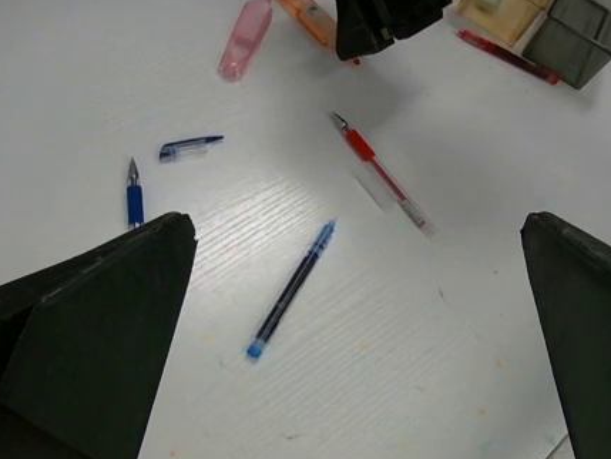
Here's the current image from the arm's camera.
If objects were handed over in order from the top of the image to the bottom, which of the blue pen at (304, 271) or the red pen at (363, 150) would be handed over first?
The red pen
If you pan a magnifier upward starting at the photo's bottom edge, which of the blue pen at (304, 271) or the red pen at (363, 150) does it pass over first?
The blue pen
